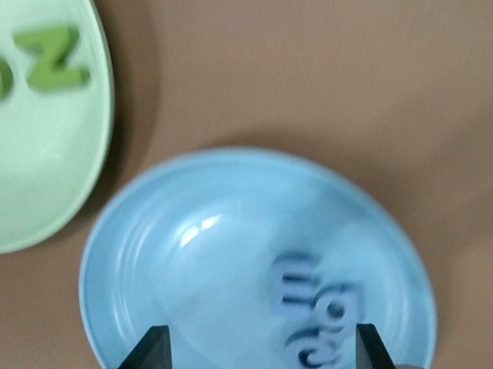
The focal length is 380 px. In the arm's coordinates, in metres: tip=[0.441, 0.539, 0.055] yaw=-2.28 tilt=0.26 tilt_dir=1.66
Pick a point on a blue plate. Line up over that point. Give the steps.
Blue plate: at (252, 250)
Spot straight below the gripper: (283, 280)
Offset right in the picture ≈ -0.017 m
Offset up in the picture ≈ 0.016 m
Picture right, in the arm's axes = (cos(yaw), sin(yaw)) = (cos(-2.28), sin(-2.28)) = (-0.651, -0.759)
Picture up, in the arm's axes = (-sin(yaw), cos(yaw)) = (0.759, -0.651)
Move = offset right * picture right + offset up * picture up = -0.017 * (-0.651, -0.759) + 0.016 * (0.759, -0.651) = (0.023, 0.002) m
New position = tip + move = (0.441, 0.539) + (0.023, 0.002) = (0.464, 0.541) m
Length of the move = sqrt(0.023^2 + 0.002^2) = 0.023 m
Lined up before moving (within 0.02 m)? 0.023 >= 0.02, so no
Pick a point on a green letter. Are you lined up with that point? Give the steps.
Green letter: at (54, 43)
Spot straight below the gripper: (283, 280)
Offset right in the picture ≈ -0.117 m
Offset up in the picture ≈ 0.127 m
Picture right, in the arm's axes = (cos(yaw), sin(yaw)) = (cos(-2.28), sin(-2.28)) = (-0.651, -0.759)
Picture up, in the arm's axes = (-sin(yaw), cos(yaw)) = (0.759, -0.651)
Move = offset right * picture right + offset up * picture up = -0.117 * (-0.651, -0.759) + 0.127 * (0.759, -0.651) = (0.173, 0.006) m
New position = tip + move = (0.441, 0.539) + (0.173, 0.006) = (0.614, 0.545) m
Length of the move = sqrt(0.173^2 + 0.006^2) = 0.173 m
Lined up (within 0.02 m)? 0.173 >= 0.02, so no
